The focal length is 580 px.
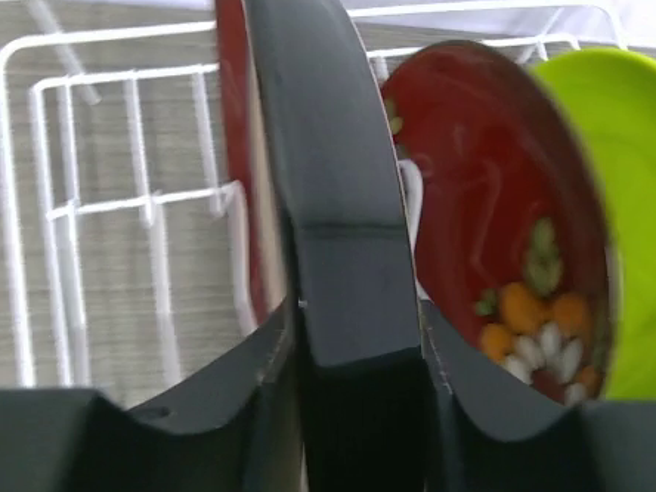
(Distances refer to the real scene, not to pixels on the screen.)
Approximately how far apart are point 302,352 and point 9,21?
284mm

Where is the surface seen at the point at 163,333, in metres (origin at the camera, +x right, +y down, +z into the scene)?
(-0.076, 0.041, 0.276)

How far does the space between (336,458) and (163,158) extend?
230 millimetres

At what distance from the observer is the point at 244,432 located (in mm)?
69

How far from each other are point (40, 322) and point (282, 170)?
223mm

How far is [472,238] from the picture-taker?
0.593 feet

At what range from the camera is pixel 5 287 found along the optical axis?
27.3 cm

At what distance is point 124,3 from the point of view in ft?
0.979

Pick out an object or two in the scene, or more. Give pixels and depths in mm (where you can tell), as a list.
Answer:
- dark red-rimmed plate (325, 152): 96 mm
- white wire dish rack (59, 197)
- smaller patterned dark red plate (503, 180): 173 mm

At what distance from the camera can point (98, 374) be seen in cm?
27.1

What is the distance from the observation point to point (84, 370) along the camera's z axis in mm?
270

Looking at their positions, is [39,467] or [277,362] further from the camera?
[277,362]

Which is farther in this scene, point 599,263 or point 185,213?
point 185,213

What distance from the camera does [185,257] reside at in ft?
0.928

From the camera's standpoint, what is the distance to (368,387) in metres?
0.090

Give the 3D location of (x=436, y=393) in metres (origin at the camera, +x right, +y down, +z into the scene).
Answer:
(0.017, 0.023, 0.088)

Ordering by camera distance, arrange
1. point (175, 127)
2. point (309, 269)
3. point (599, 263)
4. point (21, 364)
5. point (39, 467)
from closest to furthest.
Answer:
point (39, 467)
point (309, 269)
point (599, 263)
point (21, 364)
point (175, 127)
